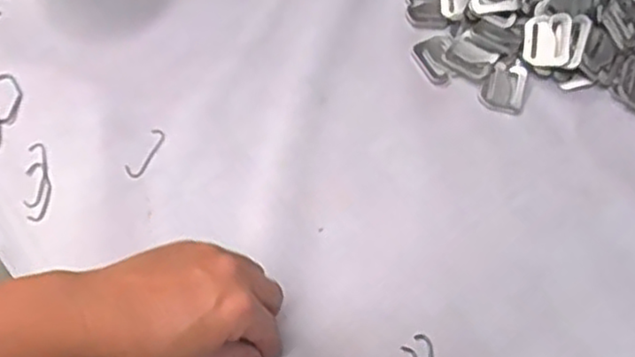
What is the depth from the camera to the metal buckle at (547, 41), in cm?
52.8
